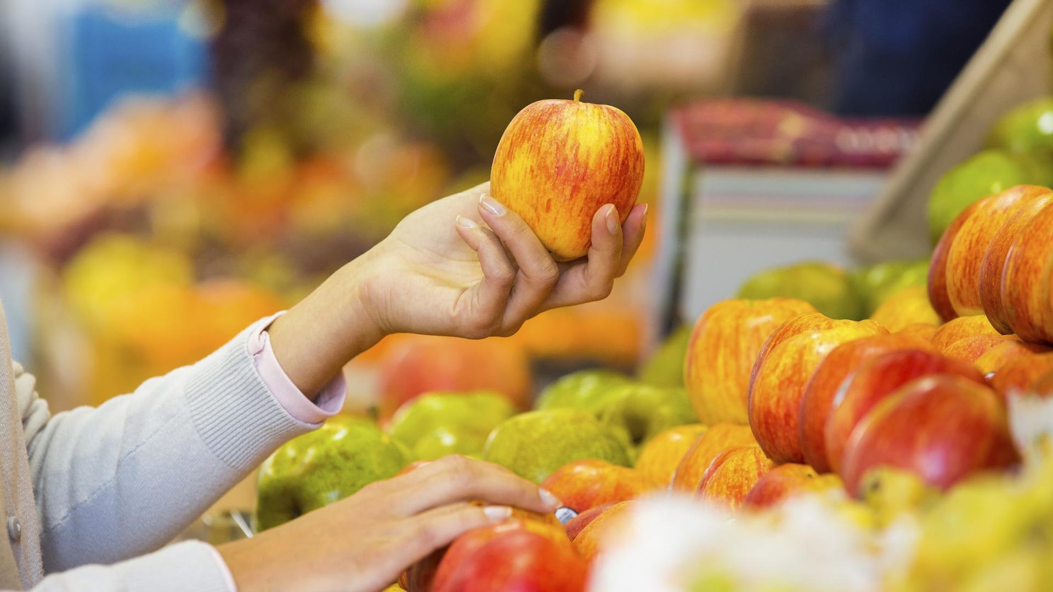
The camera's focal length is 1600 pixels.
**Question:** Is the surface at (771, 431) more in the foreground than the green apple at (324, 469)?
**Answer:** yep

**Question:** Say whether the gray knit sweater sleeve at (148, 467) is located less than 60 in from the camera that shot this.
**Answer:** yep

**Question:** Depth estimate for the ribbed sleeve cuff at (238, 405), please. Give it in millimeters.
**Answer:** Looks like 805 mm.

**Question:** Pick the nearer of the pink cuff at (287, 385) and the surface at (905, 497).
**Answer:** The surface at (905, 497) sits closer.

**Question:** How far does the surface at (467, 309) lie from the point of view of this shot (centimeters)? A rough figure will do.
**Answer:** That's 76 cm.

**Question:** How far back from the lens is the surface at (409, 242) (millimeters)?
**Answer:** I'd say 807 mm.

